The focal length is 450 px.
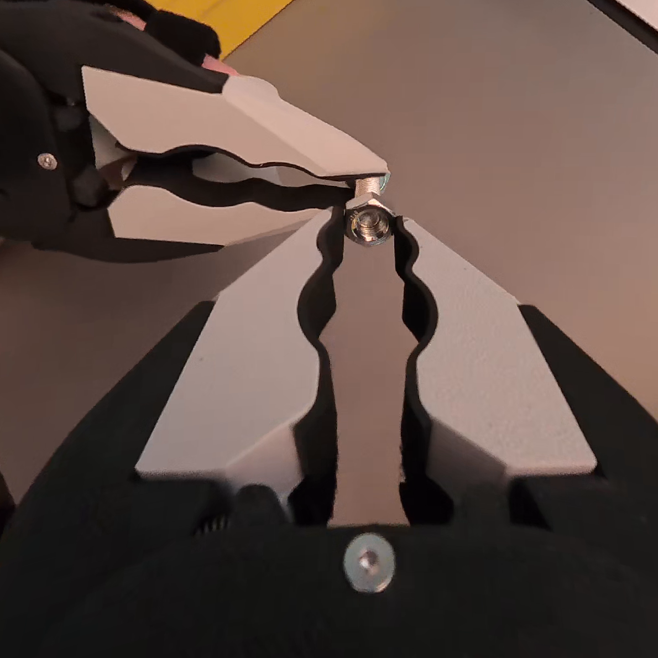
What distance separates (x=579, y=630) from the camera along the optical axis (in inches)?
1.91

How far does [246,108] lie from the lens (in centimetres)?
13.7

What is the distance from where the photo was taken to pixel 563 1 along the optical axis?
0.30m

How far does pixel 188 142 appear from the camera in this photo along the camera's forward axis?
5.74 inches

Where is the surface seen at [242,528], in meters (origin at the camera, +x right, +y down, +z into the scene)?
(-0.010, 0.024, 0.063)

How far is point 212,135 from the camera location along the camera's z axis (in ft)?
0.47

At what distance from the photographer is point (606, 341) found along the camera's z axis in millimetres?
281

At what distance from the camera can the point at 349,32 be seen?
343 millimetres

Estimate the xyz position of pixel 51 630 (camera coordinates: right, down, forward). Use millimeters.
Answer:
(-29, 31, 58)

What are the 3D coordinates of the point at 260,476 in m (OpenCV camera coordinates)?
(-0.009, 0.020, 0.072)

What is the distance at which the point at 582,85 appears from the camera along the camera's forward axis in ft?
0.96

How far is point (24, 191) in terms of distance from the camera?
0.16m
